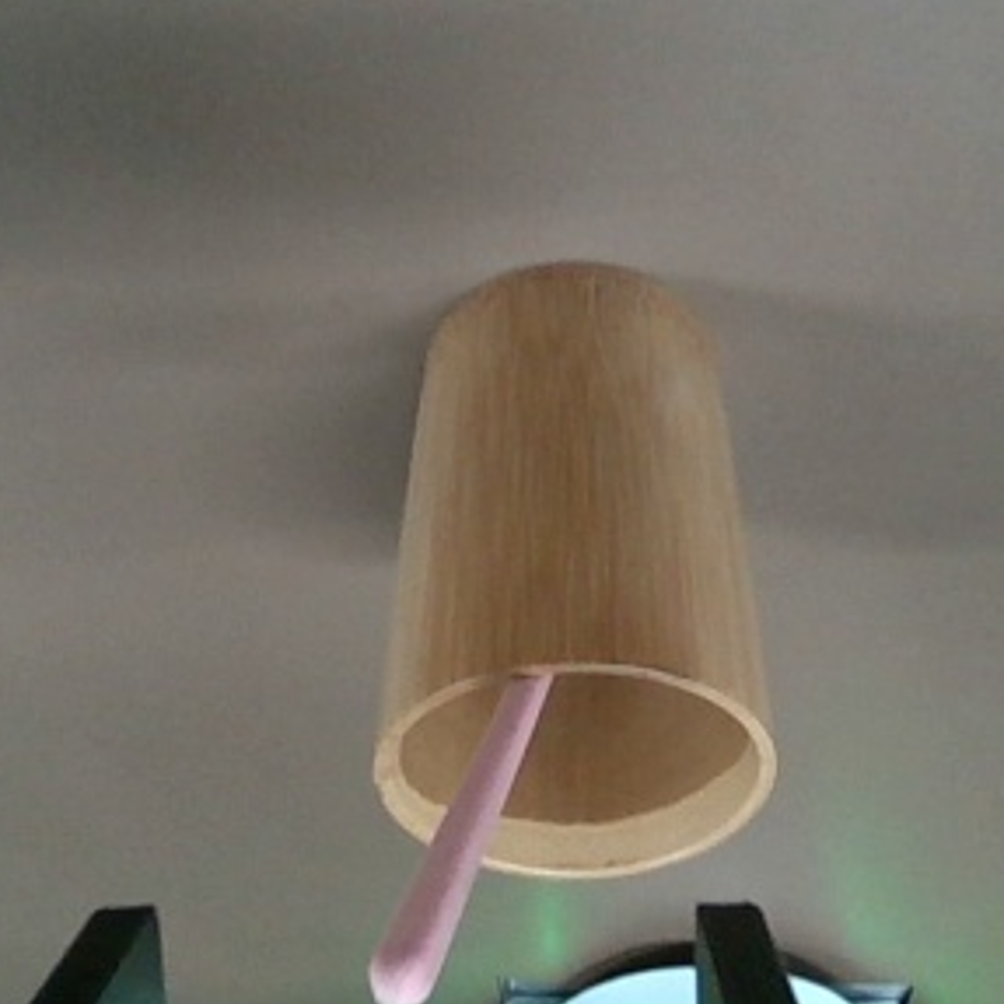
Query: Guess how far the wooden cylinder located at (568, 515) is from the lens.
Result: About 29.3 centimetres.
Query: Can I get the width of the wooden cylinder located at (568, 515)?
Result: Close to 7.9 centimetres.
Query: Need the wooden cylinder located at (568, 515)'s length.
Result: About 14.9 centimetres, I think.
